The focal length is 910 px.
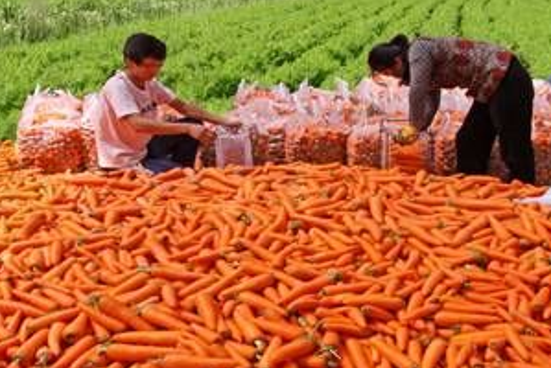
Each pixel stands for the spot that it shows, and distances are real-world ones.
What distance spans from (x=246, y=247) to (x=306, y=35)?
49.9 feet

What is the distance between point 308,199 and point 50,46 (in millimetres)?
13725

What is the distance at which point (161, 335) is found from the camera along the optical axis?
3.65 metres

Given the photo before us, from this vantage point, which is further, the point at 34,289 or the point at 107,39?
the point at 107,39

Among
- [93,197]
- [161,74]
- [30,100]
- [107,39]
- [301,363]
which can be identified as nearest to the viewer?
[301,363]

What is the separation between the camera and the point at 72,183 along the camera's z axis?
5443mm

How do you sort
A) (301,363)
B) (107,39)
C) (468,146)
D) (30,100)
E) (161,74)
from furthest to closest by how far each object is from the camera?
(107,39)
(161,74)
(30,100)
(468,146)
(301,363)

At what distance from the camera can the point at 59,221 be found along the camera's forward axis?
186 inches

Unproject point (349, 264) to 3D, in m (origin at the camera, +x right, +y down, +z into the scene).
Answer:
(0.34, 0.37, 4.17)

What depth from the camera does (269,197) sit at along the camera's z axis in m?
4.92

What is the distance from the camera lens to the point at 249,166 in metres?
6.16

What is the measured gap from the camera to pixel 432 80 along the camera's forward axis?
5.60 m

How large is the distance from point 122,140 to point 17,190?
0.96 meters

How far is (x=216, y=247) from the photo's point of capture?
169 inches

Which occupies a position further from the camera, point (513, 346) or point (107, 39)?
point (107, 39)

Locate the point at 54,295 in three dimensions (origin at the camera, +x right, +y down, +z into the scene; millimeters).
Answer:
(-938, 476, 3985)

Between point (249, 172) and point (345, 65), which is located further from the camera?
point (345, 65)

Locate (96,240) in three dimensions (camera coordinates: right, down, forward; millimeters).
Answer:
(-853, 270, 4465)

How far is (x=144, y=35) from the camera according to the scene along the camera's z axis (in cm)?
595

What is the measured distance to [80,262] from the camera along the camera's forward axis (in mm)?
4285

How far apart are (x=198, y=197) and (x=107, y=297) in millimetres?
1258

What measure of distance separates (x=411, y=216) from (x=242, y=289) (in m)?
1.15

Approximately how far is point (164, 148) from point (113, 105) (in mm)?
522
